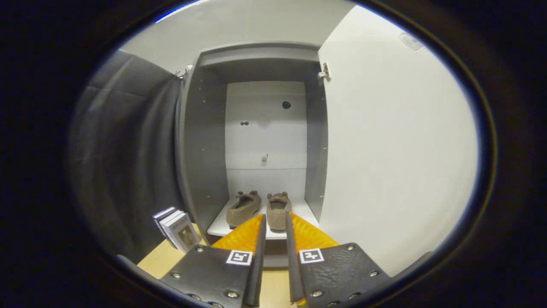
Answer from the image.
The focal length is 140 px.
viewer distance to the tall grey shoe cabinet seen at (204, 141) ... 36.7 cm
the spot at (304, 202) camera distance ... 55.2 cm
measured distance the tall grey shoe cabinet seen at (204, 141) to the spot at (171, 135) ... 59.2 cm
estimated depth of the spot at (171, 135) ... 70.4 cm
